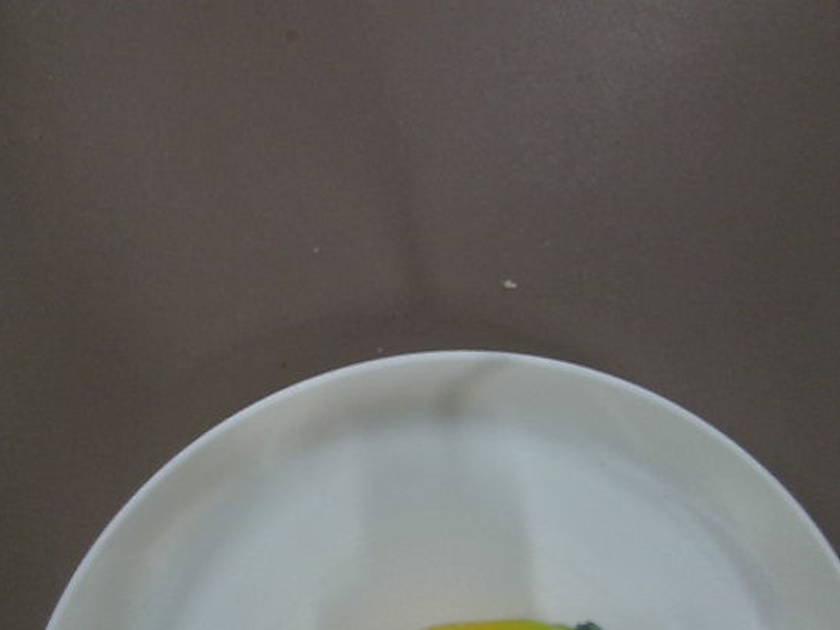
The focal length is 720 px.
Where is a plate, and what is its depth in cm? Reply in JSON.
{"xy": [399, 494], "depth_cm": 16.2}
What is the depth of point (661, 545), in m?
0.16
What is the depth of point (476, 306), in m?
0.17
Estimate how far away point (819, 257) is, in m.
0.17
